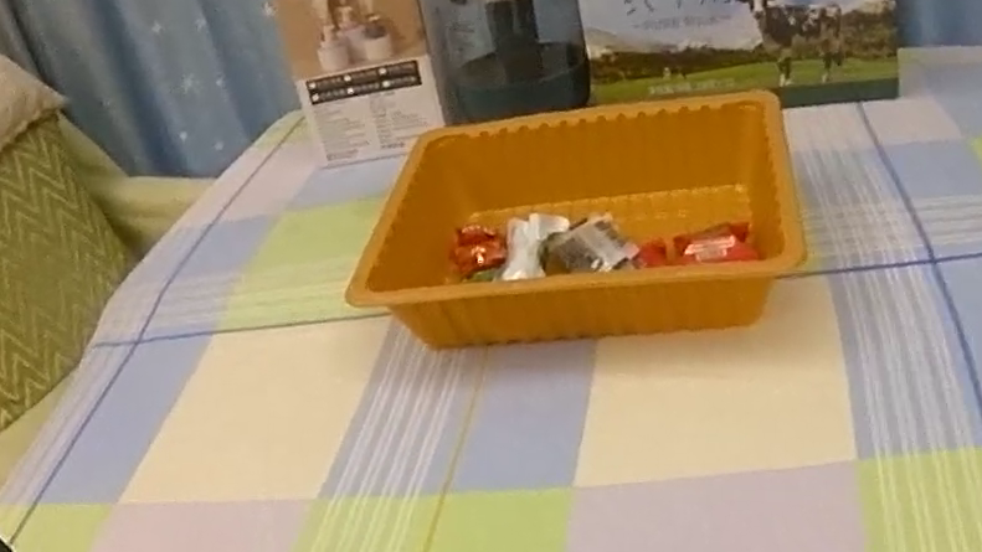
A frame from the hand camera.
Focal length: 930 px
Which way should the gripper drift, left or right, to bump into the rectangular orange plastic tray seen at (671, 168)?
Right

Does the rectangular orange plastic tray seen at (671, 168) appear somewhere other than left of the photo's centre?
Yes

